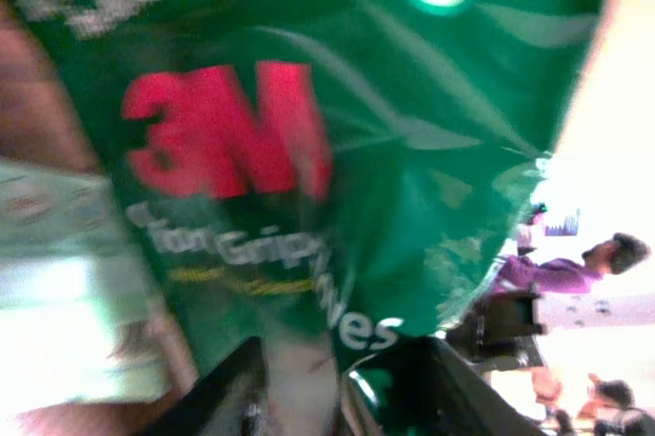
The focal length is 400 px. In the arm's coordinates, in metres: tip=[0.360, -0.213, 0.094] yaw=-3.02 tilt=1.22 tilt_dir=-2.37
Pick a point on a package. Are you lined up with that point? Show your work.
Package: pixel (320, 132)
Going straight down, the gripper lands at: (66, 329)
Gap right in the image ≈ -0.024 m (measured parallel to the ground, though from here the point appears right of the landing spot)
Gap up in the image ≈ 0.048 m
Image right, in the arm's axes = (cos(yaw), sin(yaw)) = (cos(-3.02), sin(-3.02)) = (-0.993, -0.121)
Image up, in the arm's axes = (-sin(yaw), cos(yaw)) = (0.121, -0.993)
Move = gap right × image right + gap up × image up = -0.024 × (-0.993, -0.121) + 0.048 × (0.121, -0.993) = (0.030, -0.045) m
Goal = tip + move = (0.360, -0.213) + (0.030, -0.045) = (0.390, -0.258) m
Distance to move = √(0.030² + (-0.045)²) = 0.054 m
Lined up (within 0.02 m)? 0.054 ≥ 0.02, so no
